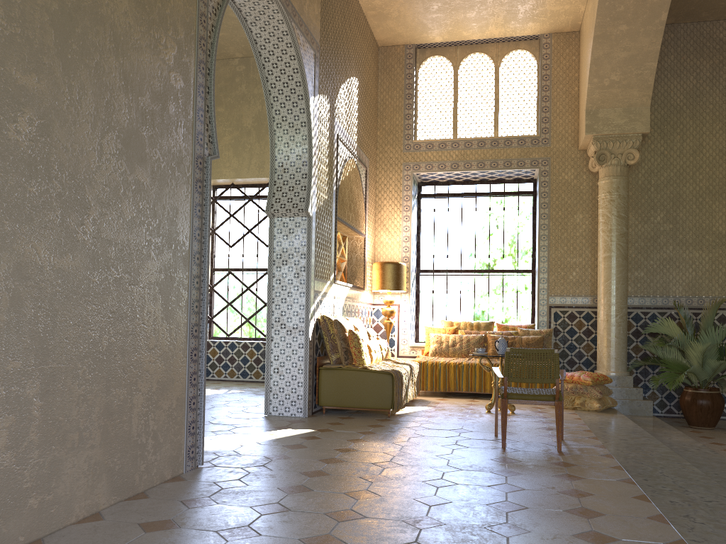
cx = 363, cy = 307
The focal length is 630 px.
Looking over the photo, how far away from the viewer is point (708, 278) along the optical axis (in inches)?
513

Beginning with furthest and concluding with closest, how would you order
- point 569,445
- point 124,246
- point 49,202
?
point 569,445 → point 124,246 → point 49,202

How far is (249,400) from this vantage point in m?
11.6

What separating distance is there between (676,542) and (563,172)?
35.1 ft

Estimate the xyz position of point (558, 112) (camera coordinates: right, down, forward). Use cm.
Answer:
(429, -429, 1380)

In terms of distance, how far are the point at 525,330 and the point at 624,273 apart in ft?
7.51

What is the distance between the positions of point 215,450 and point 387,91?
406 inches

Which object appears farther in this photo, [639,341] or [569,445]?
[639,341]

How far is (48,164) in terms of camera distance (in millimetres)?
4145

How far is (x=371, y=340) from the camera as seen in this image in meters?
11.4

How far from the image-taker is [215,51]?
21.1ft

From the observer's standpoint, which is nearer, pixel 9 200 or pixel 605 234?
pixel 9 200

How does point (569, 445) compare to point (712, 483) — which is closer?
point (712, 483)

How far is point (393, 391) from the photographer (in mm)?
9737

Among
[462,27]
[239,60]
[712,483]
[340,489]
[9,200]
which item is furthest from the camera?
[239,60]

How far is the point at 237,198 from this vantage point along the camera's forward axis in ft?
52.6

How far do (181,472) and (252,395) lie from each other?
6.53 metres

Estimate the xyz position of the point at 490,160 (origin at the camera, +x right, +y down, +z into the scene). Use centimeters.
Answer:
(287, -329, 1408)

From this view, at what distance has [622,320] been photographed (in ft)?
41.2

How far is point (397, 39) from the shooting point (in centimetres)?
1432

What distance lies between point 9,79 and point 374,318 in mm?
11130

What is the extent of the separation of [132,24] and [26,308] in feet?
8.33

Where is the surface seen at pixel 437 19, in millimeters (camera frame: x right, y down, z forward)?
(1592, -6128, 13365)
